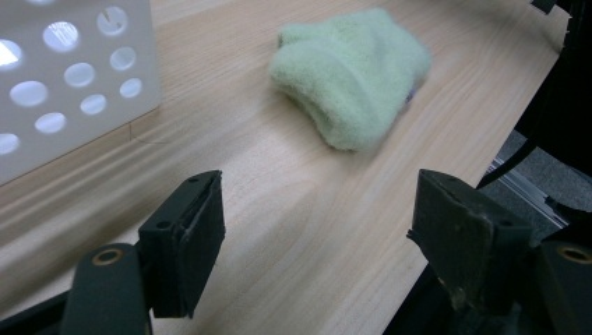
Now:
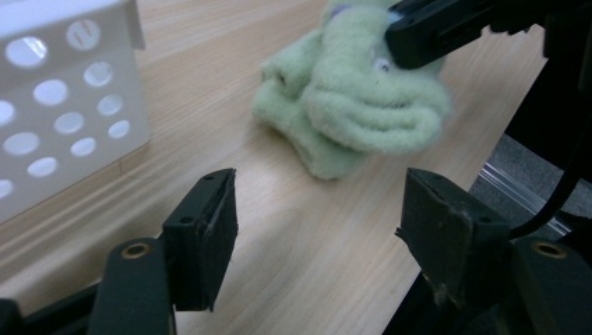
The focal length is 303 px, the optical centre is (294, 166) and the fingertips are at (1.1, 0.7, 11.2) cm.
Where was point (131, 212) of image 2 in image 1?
[142, 178]
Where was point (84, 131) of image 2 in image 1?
[95, 86]
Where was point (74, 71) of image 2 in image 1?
[88, 14]
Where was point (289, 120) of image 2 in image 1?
[308, 88]
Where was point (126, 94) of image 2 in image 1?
[140, 47]
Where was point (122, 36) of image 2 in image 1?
out of view
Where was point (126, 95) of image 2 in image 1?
[140, 49]
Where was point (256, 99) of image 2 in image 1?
[272, 67]
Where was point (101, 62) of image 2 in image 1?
[116, 6]
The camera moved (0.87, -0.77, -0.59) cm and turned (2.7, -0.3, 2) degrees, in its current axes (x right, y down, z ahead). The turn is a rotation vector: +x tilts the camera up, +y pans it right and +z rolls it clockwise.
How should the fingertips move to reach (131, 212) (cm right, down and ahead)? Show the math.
Same point in image 1: (142, 178)
Lens distortion: small, but the shift is too small to rely on once the turn is undone
Depth ≈ 13.0 cm
Right of the camera = (x - centre x) × depth / focal length = (131 - 294) × 13.0 / 303 = -7.0 cm
Down from the camera = (y - centre y) × depth / focal length = (212 - 166) × 13.0 / 303 = 2.0 cm
Offset = (right, down, depth) - fingertips = (-7.0, 2.0, 13.0) - (1.1, 0.7, 11.2) = (-8.1, 1.3, 1.8) cm
Would the fingertips close on that exact spot? no
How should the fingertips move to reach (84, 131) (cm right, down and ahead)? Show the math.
Same point in image 1: (95, 86)
Lens distortion: small
Without the rotation = (95, 86) rotated by (-2.7, 0.3, -2) degrees = (97, 108)
Parallax in y = 108 - 131 = -23 px
Pixels from centre = 108 - 166 = -58 px
Depth = (focal length × move down - pixels from centre × move ahead) / parallax = (303 × (-0.77) - (-58) × (-0.59)) / (-23) = (-233.31 - 34.22) / (-23) = -267.53 / (-23) = 11.6 cm
Right of the camera = (x - centre x) × depth / focal length = (84 - 294) × 11.6 / 303 = -8.0 cm
Down from the camera = (y - centre y) × depth / focal length = (131 - 166) × 11.6 / 303 = -1.3 cm
Offset = (right, down, depth) - fingertips = (-8.0, -1.3, 11.6) - (1.1, 0.7, 11.2) = (-9.1, -2.0, 0.4) cm
Would the fingertips close on that exact spot? no
